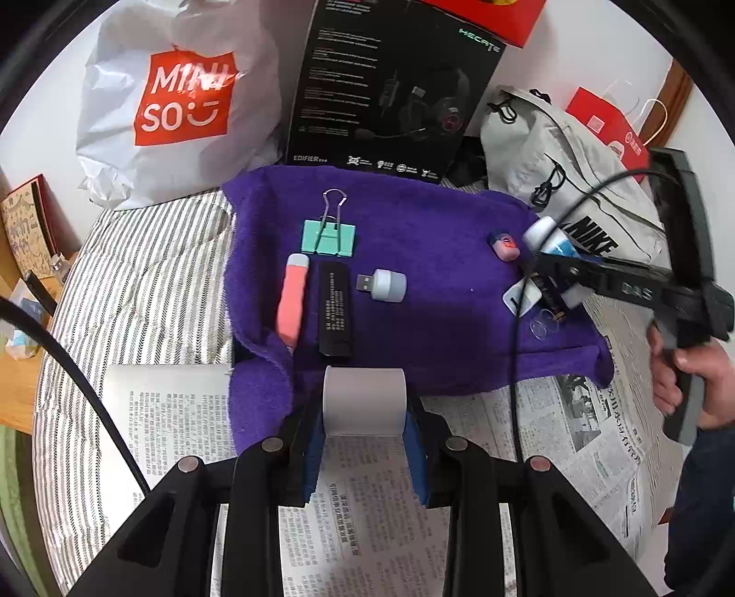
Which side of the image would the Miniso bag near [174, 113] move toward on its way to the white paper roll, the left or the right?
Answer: Right.
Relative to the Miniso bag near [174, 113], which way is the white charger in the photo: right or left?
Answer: Right.
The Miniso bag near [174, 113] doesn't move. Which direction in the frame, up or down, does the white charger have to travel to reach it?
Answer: Up.
